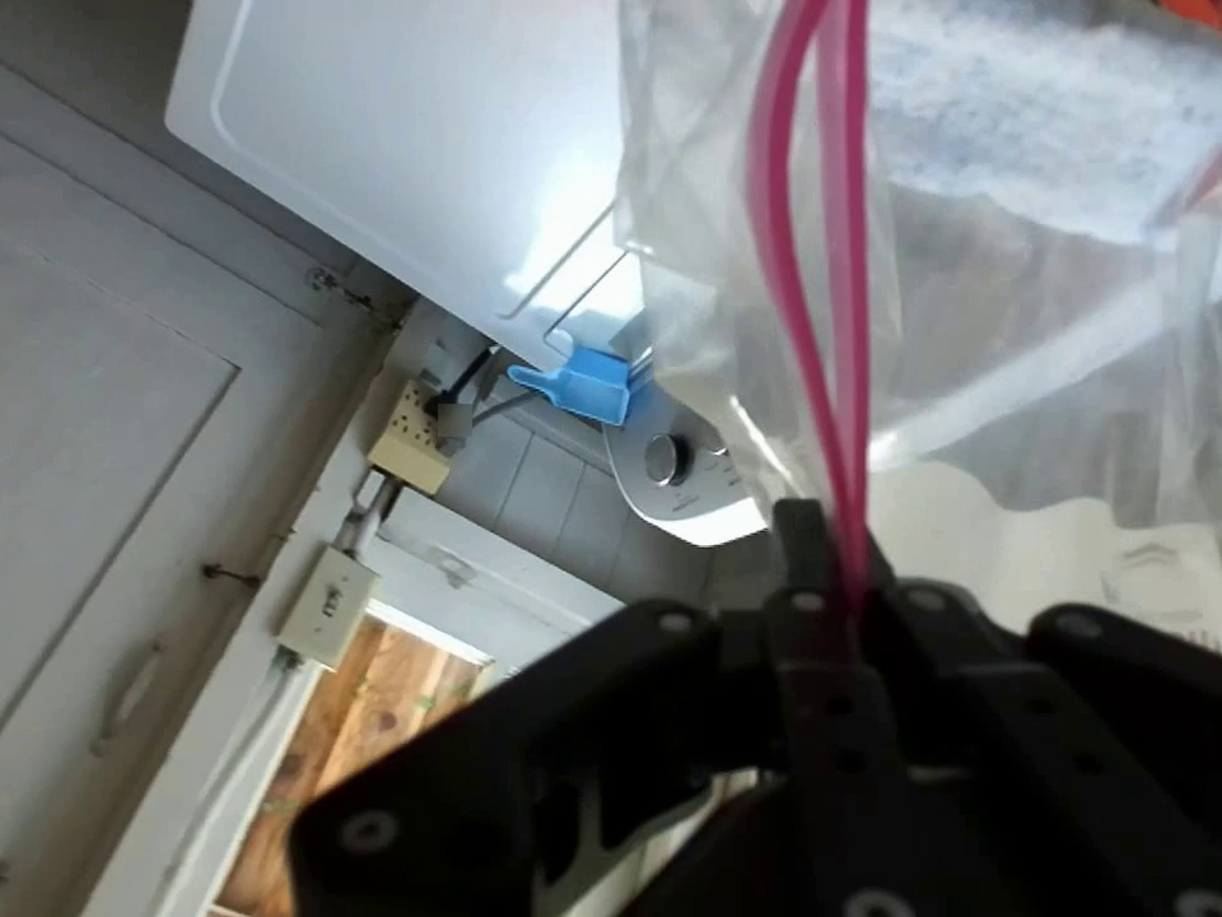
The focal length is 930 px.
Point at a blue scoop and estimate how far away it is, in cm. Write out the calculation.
Pixel: (586, 383)
Edges: (562, 409), (582, 346)
Size in pixels = √((582 - 562)² + (409 - 346)²) = 66 px
True size ≈ 6.8 cm
Distance from the camera = focal length × true size / size in pixels = 930 × 6.8 / 66 = 95.8 cm
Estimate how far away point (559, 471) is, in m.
1.189
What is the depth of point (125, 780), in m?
0.882
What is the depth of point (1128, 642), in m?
0.116
